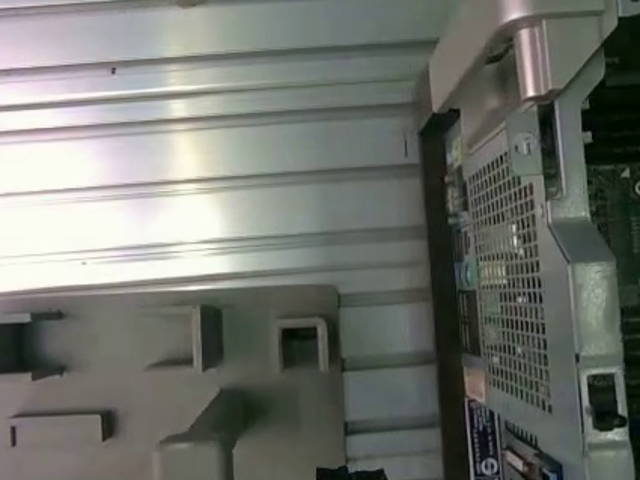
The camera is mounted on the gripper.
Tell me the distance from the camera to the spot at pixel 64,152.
372 millimeters
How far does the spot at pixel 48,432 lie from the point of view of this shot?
342 millimeters
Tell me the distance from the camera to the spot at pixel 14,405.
350 millimeters
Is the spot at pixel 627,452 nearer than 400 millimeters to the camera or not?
yep
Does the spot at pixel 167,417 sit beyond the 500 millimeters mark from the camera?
nope
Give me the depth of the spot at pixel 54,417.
341 millimeters
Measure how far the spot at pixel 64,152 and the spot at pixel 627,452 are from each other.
341 millimeters
